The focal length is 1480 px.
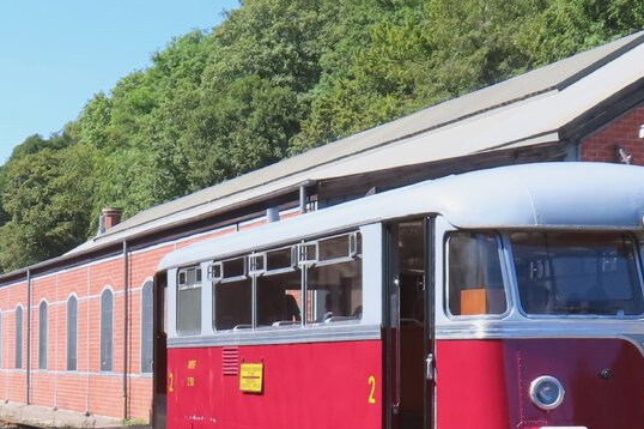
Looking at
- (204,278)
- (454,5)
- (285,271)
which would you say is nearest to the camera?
(285,271)

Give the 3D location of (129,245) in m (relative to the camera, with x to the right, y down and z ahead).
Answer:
(-4.40, 0.70, 34.30)

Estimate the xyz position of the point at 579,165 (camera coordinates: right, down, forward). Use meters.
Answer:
(1.93, -0.36, 11.05)

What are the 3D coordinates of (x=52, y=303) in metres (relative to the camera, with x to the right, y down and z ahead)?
(-7.61, 2.51, 42.36)

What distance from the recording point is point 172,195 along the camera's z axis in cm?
8035

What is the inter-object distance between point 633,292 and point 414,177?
12.3 metres

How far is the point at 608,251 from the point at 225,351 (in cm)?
536

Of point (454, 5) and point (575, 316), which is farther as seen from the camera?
point (454, 5)

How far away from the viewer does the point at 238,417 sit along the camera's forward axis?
14363 mm

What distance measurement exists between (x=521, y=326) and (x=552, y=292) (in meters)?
0.38

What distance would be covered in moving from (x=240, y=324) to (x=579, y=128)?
10617 millimetres

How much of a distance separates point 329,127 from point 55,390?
1346 inches

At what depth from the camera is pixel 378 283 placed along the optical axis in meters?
11.2

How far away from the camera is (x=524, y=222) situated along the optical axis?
1014cm

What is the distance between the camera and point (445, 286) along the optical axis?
1043cm

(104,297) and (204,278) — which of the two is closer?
(204,278)

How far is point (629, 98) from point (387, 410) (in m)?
14.2

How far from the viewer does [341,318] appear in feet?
38.8

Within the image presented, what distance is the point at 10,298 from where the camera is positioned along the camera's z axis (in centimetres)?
4846

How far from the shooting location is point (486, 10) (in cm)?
6903

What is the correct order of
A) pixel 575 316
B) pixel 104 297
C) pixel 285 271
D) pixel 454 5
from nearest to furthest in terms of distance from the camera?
pixel 575 316, pixel 285 271, pixel 104 297, pixel 454 5

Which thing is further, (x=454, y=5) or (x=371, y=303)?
(x=454, y=5)

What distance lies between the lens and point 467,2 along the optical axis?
70.6 metres
